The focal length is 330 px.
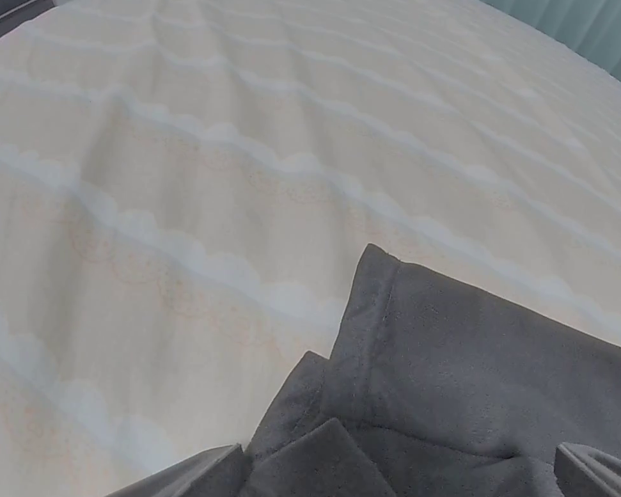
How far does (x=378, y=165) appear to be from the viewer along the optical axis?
0.668ft

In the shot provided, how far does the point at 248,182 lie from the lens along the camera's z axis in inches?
7.13

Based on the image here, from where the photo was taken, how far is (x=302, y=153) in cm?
20.0

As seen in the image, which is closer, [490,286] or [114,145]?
[490,286]

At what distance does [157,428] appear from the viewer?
106 millimetres

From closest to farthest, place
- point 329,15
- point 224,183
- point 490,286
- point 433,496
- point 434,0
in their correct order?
point 433,496 < point 490,286 < point 224,183 < point 329,15 < point 434,0

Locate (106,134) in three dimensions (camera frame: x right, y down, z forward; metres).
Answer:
(-0.129, -0.072, 0.196)

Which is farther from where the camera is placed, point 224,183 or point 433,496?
point 224,183

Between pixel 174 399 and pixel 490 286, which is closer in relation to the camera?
pixel 174 399

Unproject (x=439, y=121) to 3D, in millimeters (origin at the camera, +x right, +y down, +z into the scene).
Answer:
(100, -106, 251)

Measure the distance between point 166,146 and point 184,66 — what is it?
4.19 inches

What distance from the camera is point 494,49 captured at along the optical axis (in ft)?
1.468

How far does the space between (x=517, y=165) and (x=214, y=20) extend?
0.341 metres

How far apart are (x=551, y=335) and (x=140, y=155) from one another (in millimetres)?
244

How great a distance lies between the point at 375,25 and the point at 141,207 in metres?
0.382

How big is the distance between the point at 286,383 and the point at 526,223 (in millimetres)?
184

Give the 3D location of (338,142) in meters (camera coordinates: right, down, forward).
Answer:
(0.016, -0.068, 0.212)

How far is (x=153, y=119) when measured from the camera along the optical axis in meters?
0.209

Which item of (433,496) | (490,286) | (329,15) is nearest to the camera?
(433,496)

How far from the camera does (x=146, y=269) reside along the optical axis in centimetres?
14.4

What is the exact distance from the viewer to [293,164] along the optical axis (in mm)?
193

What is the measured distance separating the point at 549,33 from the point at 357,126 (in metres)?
1.402

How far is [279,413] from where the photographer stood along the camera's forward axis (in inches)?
4.14
